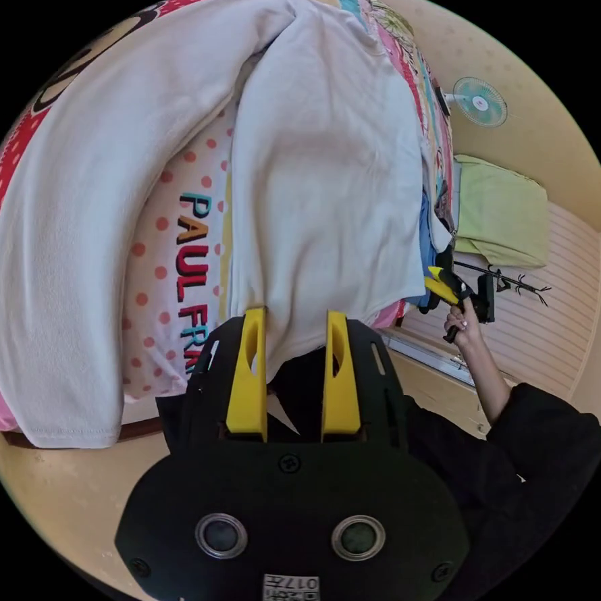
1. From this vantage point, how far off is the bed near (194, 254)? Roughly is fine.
Close to 11 centimeters.
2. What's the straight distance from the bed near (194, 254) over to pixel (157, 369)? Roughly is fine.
I'd say 8 centimeters.
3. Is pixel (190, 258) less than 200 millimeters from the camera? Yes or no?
Yes
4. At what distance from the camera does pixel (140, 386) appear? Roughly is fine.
Approximately 10 centimeters.
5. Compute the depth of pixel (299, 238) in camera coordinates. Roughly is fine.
Somewhere near 15 centimeters.
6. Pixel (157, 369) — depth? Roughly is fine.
Pixel (157, 369) sits about 11 centimeters away.
